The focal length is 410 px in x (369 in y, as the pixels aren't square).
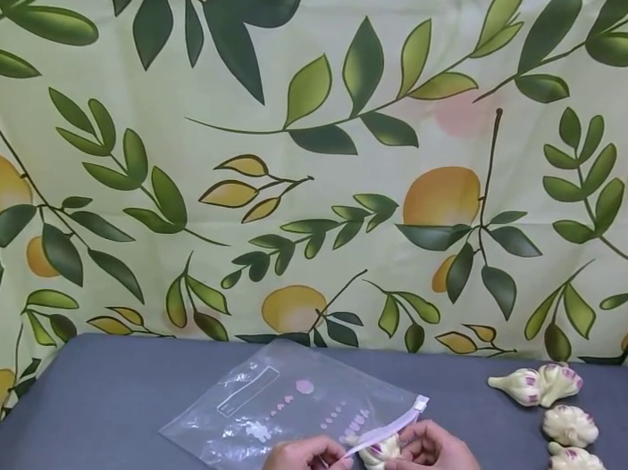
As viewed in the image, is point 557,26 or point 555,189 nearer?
point 557,26

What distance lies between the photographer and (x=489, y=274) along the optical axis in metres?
0.66

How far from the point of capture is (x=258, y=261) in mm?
641

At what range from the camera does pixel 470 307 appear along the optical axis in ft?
2.26

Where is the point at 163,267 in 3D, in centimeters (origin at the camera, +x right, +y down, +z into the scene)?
(-23.5, 5.6, 63.9)

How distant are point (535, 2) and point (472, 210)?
0.26 metres

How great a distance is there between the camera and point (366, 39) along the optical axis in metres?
0.46

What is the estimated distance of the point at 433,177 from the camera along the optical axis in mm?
543

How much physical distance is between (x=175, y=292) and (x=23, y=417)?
0.913 ft

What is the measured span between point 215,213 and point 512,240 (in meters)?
0.44

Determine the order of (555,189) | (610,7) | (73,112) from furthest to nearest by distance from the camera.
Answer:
(555,189) → (73,112) → (610,7)

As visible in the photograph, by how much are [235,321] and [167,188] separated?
0.29 metres

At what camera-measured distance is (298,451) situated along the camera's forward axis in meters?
0.43

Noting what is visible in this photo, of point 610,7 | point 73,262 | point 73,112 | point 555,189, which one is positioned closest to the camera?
point 610,7

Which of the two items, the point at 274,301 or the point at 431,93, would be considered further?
the point at 274,301

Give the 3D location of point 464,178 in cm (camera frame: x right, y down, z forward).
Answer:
(19.0, -7.9, 53.5)

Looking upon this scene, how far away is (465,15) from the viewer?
0.45m

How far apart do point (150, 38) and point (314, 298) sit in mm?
456

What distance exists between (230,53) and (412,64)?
0.20 metres

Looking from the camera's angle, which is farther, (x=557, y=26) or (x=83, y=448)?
(x=83, y=448)

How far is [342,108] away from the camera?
503mm

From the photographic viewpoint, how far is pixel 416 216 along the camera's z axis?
0.58 metres

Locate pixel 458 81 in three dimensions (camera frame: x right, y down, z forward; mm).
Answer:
(164, -192, 488)
